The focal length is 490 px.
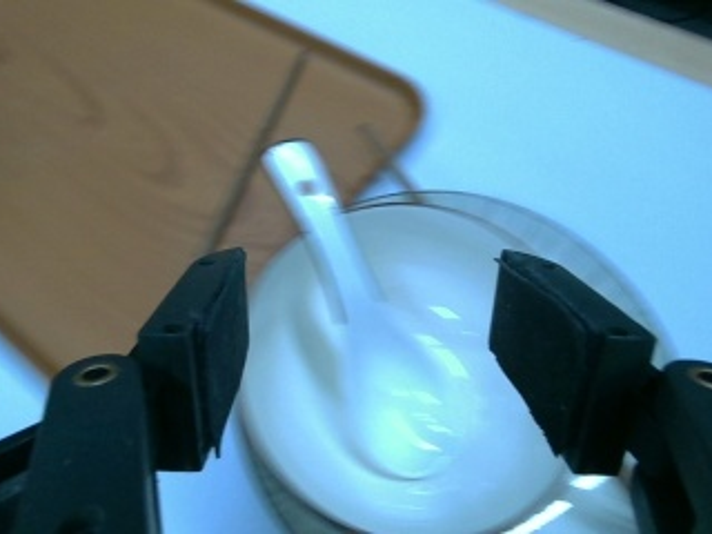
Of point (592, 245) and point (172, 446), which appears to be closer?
point (172, 446)

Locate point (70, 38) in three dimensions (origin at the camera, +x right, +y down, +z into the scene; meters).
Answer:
(-0.206, -0.165, 0.335)

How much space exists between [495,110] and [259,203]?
0.545ft

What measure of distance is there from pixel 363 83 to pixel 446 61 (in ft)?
0.208

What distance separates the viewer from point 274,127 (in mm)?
299

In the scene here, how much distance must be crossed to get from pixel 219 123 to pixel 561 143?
21.4 cm

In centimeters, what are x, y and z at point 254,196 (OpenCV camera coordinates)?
(-5.8, -4.0, 27.2)

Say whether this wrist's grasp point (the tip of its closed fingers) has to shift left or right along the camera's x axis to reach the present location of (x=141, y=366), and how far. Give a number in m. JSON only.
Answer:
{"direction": "left", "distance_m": 0.033}

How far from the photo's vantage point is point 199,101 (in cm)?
30.8

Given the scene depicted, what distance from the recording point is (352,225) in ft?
0.605

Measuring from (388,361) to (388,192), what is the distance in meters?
0.121

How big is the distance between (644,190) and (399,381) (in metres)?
0.204

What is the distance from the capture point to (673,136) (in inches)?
12.41

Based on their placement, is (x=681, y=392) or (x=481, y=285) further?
(x=481, y=285)

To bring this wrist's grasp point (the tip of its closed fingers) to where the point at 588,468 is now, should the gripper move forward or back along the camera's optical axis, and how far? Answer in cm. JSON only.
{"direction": "back", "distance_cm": 3.5}

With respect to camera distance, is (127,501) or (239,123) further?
(239,123)

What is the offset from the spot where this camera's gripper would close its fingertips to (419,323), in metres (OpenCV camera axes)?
(0.025, 0.018, 0.097)

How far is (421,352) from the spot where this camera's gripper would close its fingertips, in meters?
0.086

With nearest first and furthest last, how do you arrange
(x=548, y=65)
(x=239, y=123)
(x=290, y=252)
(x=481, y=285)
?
(x=290, y=252), (x=481, y=285), (x=239, y=123), (x=548, y=65)

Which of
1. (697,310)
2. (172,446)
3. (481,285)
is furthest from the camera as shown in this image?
(697,310)

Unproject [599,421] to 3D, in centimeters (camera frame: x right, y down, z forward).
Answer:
(3.7, 2.3, 7.5)

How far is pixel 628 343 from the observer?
71 millimetres

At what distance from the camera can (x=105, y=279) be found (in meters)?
0.241

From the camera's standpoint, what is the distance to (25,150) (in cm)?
28.0

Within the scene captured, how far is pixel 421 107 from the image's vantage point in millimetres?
308

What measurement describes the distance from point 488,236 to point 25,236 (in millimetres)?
237

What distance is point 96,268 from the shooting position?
244mm
